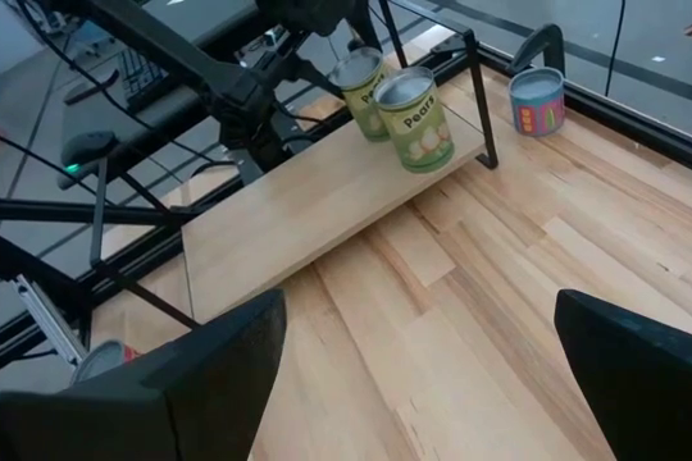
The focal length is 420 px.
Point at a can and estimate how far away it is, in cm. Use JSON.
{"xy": [411, 113], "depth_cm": 43.2}
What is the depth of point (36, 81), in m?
4.312
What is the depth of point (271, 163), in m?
0.629
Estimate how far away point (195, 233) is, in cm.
57.8
